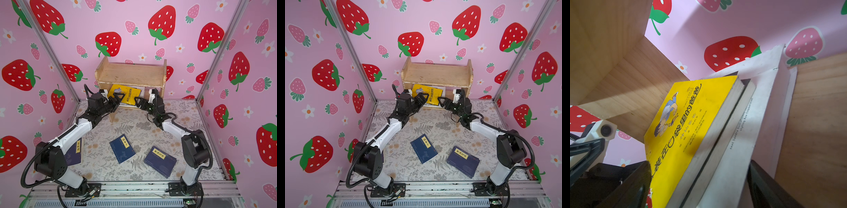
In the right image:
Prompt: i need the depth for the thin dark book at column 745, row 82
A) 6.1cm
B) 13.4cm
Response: B) 13.4cm

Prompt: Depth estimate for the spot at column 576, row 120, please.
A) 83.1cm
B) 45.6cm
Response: B) 45.6cm

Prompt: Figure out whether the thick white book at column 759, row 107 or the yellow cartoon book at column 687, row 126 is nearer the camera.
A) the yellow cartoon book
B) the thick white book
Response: B) the thick white book

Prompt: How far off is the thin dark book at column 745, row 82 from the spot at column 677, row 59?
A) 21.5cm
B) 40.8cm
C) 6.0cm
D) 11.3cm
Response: B) 40.8cm

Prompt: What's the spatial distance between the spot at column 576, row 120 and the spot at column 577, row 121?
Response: 0.8cm

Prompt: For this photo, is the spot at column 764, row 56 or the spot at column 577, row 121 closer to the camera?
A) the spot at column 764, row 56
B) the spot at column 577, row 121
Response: A) the spot at column 764, row 56

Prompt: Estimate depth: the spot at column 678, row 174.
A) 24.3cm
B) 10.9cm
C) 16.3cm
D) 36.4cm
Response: B) 10.9cm

